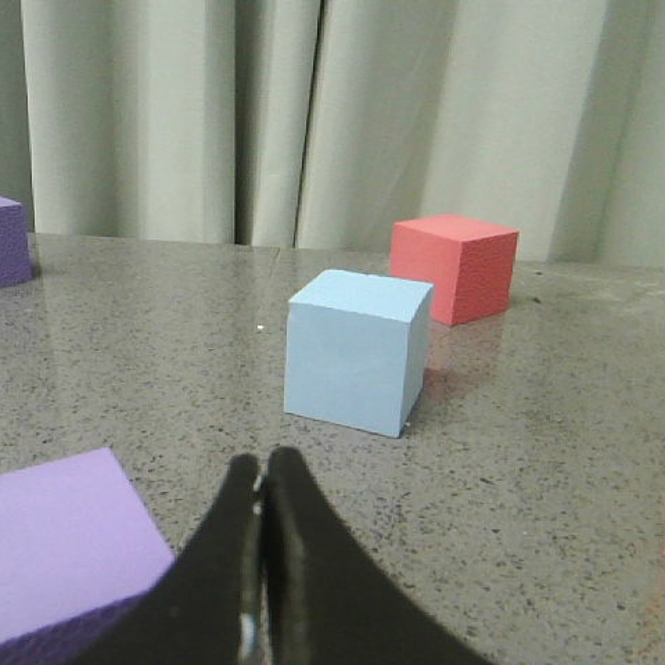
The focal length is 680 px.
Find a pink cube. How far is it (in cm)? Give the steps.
Pixel: (464, 255)
Edge pixels: (391, 261), (510, 278)
Size in pixels = √((510 - 391)² + (278 - 261)²) = 120 px
Physical size ≈ 8.3 cm
Depth = focal length · physical size / size in pixels = 680 · 8.3 / 120 = 47.0 cm
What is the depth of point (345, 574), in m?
0.08
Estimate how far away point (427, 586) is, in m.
0.24
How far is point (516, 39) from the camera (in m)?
0.57
